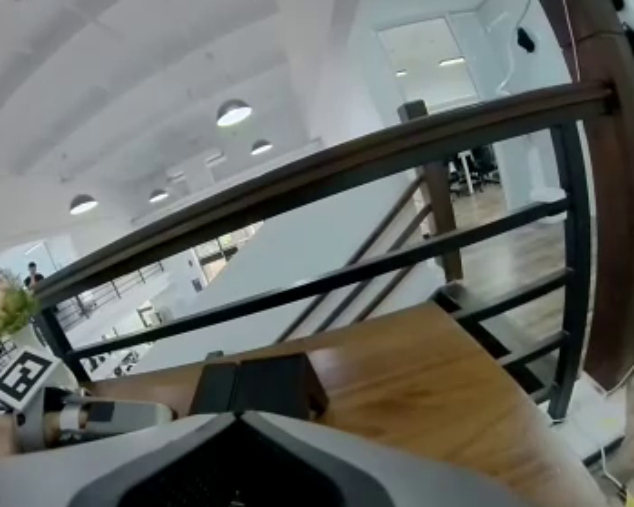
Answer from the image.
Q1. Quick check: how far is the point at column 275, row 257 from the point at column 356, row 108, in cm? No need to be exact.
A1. about 244 cm

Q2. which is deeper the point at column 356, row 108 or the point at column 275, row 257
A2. the point at column 356, row 108

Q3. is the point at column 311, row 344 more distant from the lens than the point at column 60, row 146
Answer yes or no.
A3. no

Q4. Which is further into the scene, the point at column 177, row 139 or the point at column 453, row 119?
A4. the point at column 177, row 139

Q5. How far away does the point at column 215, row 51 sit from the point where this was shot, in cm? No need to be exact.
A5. about 373 cm

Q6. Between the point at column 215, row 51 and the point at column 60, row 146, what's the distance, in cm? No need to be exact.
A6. about 333 cm

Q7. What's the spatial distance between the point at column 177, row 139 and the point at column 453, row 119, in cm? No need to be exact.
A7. about 649 cm

